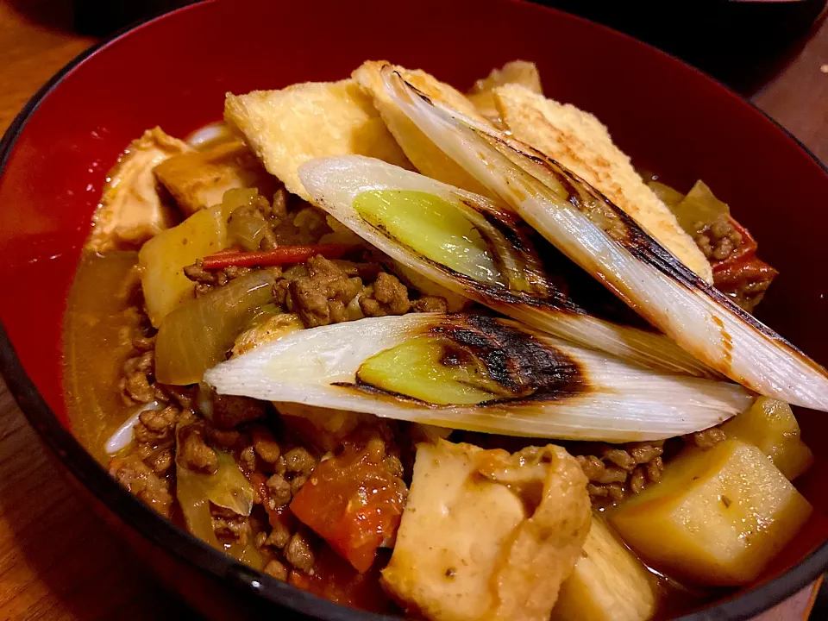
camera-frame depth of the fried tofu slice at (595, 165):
200 millimetres.
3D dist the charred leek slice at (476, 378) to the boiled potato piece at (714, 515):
46 millimetres.
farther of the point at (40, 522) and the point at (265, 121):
The point at (265, 121).
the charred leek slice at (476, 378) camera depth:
152 millimetres.
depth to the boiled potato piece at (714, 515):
156 millimetres.
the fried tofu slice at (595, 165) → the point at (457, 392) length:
73 millimetres.
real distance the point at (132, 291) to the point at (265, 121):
44 millimetres.
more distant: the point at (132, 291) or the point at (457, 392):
The point at (132, 291).
